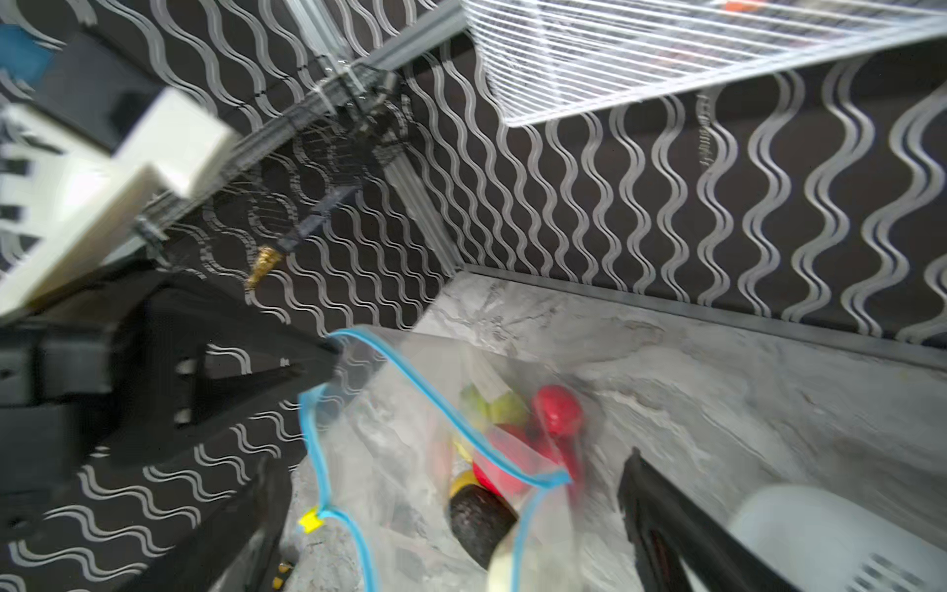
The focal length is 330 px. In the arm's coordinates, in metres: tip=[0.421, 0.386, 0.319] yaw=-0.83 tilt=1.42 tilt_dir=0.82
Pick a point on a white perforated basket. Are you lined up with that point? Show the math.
White perforated basket: at (573, 56)
Spot straight below the gripper: below the picture
Offset right in the picture ≈ 0.106 m
Offset up in the picture ≈ 0.208 m
Picture right, in the arm's axes = (cos(yaw), sin(yaw)) = (cos(-0.83), sin(-0.83)) = (0.675, -0.738)
Picture up, in the arm's axes = (-sin(yaw), cos(yaw)) = (0.738, 0.675)
Move = offset right × picture right + offset up × picture up = 0.106 × (0.675, -0.738) + 0.208 × (0.738, 0.675) = (0.225, 0.062) m
New position = tip + move = (0.421, 0.386) + (0.225, 0.062) = (0.646, 0.448) m
Distance to move = √(0.225² + 0.062²) = 0.233 m
Lined up (within 0.02 m)? 0.233 ≥ 0.02, so no
